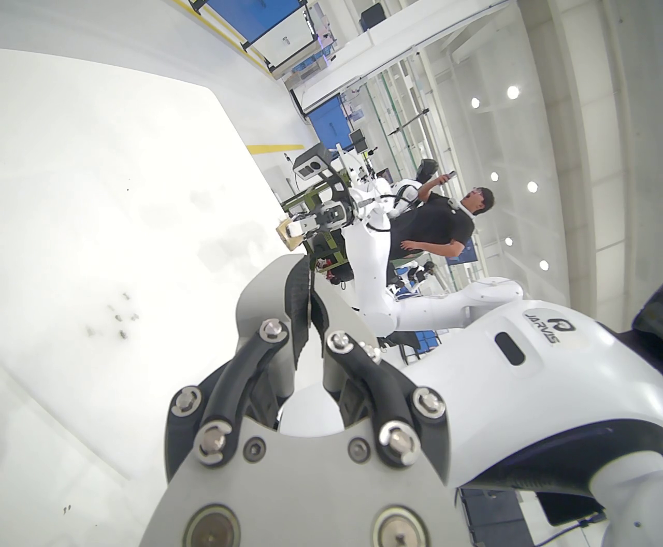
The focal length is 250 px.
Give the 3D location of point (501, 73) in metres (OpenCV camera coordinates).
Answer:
(3.104, -3.338, 3.753)

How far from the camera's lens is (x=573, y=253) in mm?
4083

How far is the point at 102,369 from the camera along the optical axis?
236 mm

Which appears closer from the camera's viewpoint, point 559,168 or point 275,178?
point 275,178

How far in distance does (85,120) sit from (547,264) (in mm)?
6561

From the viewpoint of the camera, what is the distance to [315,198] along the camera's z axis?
6.392ft

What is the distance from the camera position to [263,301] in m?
0.100

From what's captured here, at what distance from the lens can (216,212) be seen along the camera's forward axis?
0.511 metres

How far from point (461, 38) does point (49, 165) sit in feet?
21.131

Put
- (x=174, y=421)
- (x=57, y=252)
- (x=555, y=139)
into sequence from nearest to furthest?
1. (x=174, y=421)
2. (x=57, y=252)
3. (x=555, y=139)

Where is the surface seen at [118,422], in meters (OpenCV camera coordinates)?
(-0.191, 0.143, 0.230)

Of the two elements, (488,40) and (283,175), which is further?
(488,40)

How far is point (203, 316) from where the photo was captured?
14.99 inches

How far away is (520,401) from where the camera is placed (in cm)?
31.4

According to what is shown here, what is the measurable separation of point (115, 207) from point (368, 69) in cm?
561.1

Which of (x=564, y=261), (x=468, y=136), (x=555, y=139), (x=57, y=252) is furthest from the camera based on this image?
(x=468, y=136)

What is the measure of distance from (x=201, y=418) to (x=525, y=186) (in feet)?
19.956

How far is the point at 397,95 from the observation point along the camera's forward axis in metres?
5.166

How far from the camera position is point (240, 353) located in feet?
0.271

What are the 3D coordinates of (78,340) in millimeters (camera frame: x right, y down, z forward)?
(-226, 62, 226)

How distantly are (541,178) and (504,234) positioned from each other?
149.8cm

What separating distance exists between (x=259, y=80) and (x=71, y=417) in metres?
4.762

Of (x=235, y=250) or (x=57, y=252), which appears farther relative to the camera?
(x=235, y=250)
